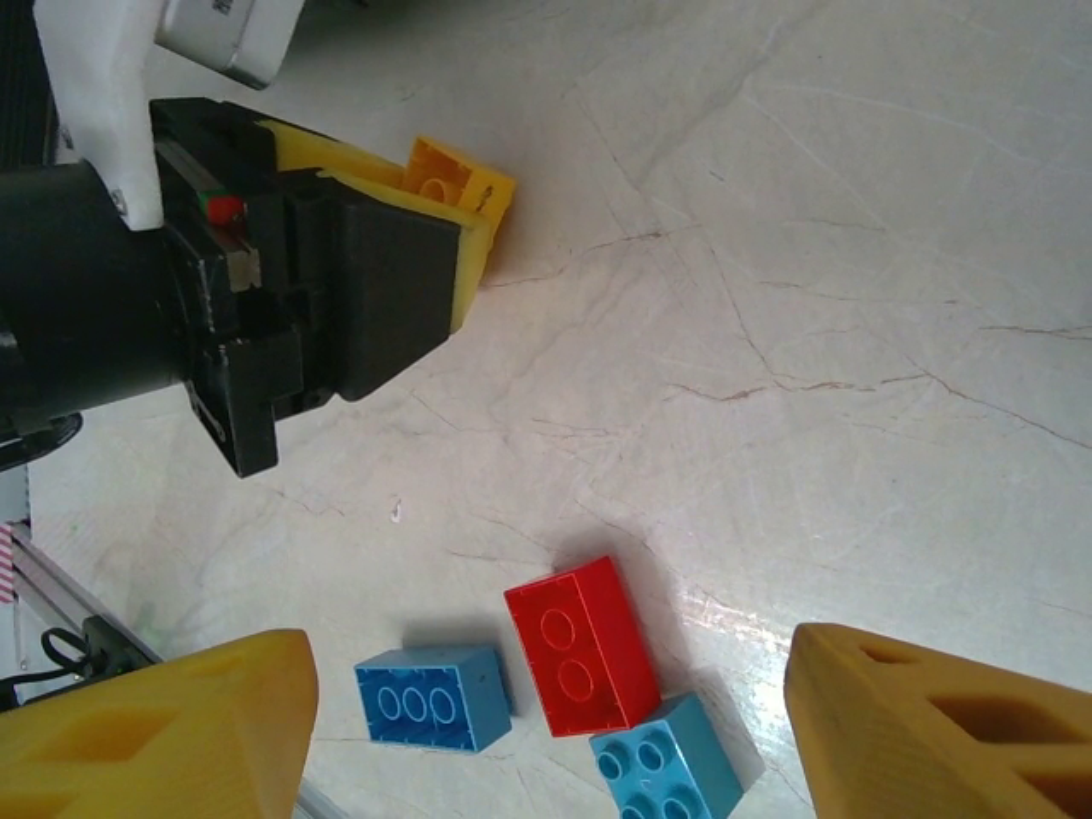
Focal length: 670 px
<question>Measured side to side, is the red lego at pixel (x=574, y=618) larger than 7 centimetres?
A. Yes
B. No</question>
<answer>B</answer>
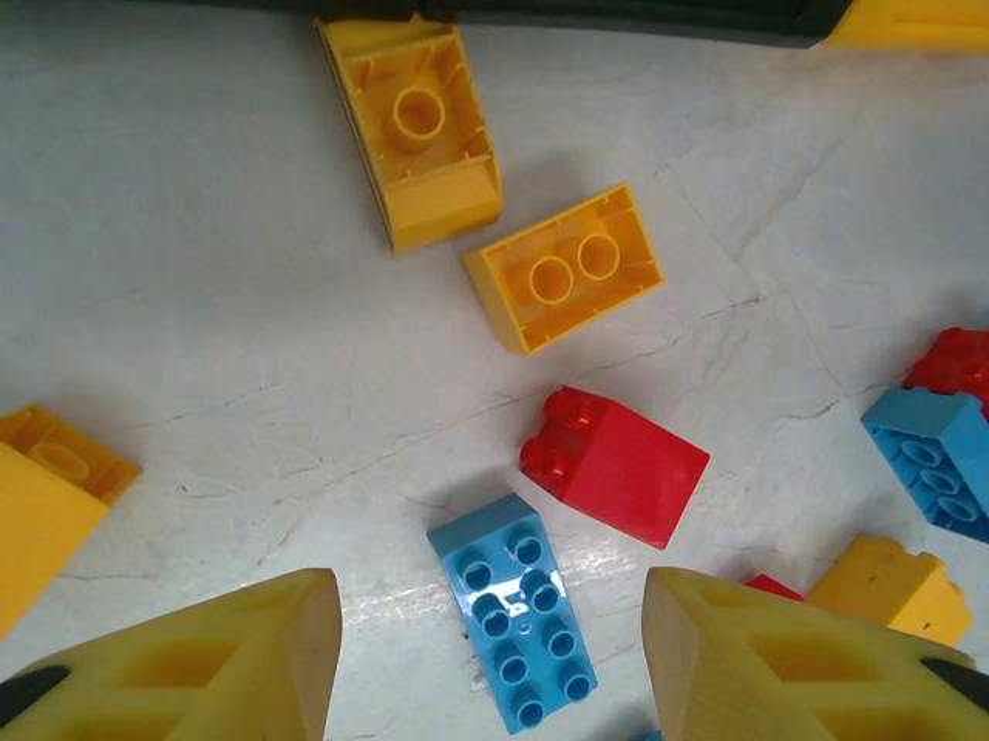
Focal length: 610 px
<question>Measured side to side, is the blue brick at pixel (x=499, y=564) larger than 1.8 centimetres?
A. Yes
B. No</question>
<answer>A</answer>
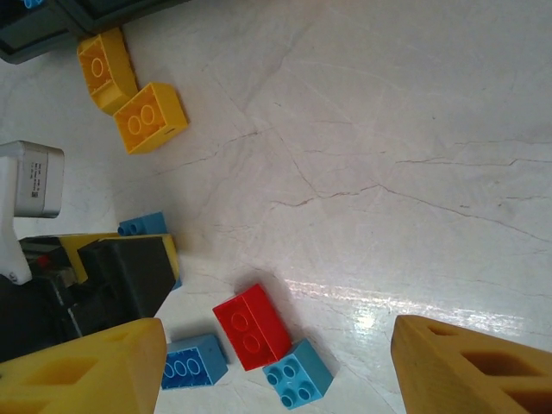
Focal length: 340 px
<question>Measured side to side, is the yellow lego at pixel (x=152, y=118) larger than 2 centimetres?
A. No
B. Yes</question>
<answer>B</answer>
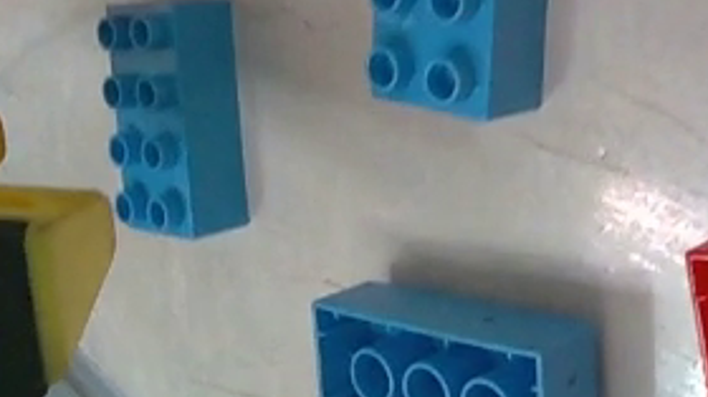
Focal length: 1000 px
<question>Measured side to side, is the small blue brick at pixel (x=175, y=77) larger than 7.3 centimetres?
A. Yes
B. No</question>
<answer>B</answer>
